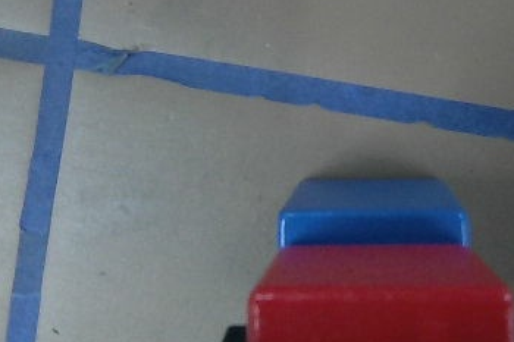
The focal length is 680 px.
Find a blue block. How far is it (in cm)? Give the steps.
Location: (328, 212)
Edges: (279, 213), (464, 212)
Size in pixels = sqrt((464 - 279)**2 + (213 - 212)**2) = 185 px
True size ~ 4.8 cm
Distance = focal length * true size / size in pixels = 680 * 4.8 / 185 = 17.6 cm
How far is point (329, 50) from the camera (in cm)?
22.3
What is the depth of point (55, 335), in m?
0.23
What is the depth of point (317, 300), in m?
0.14
